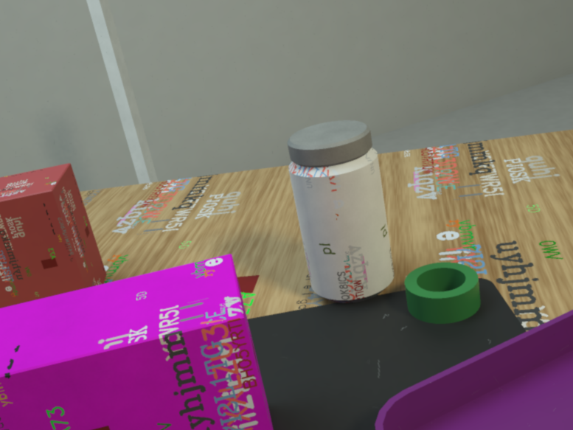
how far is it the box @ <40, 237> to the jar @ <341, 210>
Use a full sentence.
The estimated distance from the jar @ <341, 210> to the box @ <40, 237> is 23.3 centimetres.

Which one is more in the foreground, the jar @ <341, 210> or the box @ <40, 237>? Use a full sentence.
Of the jar @ <341, 210> and the box @ <40, 237>, the shallower in depth is the jar.

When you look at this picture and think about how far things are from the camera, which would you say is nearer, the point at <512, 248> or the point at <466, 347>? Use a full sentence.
Checking the point at <512, 248> against the point at <466, 347>, the one with less depth is the point at <466, 347>.

